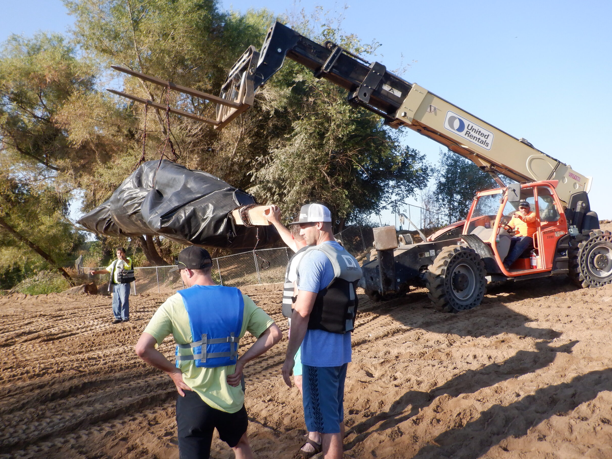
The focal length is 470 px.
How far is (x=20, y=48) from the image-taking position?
21.6 meters

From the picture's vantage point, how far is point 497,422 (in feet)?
12.2

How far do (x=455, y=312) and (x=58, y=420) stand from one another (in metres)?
5.99

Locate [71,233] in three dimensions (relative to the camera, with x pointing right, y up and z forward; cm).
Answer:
(-1087, -19, 2173)

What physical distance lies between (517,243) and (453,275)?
178 cm

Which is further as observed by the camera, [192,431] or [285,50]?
[285,50]

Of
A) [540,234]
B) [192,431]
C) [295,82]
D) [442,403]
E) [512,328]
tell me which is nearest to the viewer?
[192,431]

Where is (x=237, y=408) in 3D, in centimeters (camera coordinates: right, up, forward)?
(-39, -102, 266)

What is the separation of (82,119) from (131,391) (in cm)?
1619

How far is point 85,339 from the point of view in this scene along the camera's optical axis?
8.23m

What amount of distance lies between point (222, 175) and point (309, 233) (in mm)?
15848

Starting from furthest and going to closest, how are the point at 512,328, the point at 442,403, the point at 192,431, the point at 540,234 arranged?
the point at 540,234 → the point at 512,328 → the point at 442,403 → the point at 192,431

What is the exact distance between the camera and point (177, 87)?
16.1 ft

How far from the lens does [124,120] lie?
1896 cm

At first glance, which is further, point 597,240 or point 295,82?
point 295,82

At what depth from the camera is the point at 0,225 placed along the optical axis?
20.7 m

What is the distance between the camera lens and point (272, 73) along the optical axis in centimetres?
682

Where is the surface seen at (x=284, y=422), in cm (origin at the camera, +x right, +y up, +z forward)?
(-19, -172, 418)

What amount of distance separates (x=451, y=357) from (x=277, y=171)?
11.8 meters

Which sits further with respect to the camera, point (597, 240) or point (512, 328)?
point (597, 240)

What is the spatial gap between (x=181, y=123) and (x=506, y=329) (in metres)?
15.1

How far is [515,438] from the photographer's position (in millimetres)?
3426

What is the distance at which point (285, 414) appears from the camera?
4336mm
